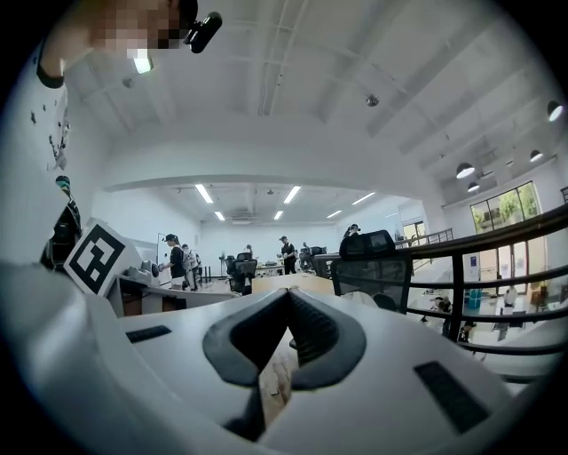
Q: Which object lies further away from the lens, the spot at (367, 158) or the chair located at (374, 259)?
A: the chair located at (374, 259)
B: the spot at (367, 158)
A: B
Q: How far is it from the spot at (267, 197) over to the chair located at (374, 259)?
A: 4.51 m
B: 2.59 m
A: A
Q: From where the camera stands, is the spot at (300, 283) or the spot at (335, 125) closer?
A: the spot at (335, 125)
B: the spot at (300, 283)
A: B
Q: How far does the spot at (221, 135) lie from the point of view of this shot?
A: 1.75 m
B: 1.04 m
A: A
